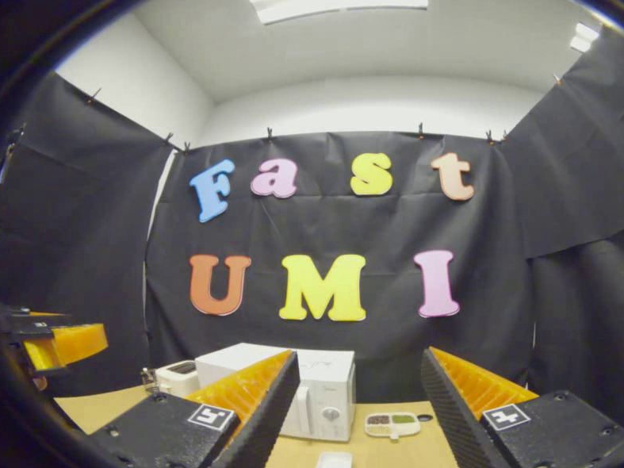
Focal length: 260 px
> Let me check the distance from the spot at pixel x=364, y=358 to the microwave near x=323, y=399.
~44.6 cm.
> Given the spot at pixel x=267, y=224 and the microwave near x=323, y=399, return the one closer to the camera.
The microwave near x=323, y=399.
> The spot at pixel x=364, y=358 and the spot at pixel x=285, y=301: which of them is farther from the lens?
The spot at pixel x=285, y=301.
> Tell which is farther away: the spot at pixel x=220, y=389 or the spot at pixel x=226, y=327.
The spot at pixel x=226, y=327.
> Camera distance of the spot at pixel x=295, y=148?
~129.3 cm.
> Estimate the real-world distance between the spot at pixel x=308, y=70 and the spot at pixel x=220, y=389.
~261.5 cm.
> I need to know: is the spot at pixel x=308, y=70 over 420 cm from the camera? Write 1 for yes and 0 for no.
0
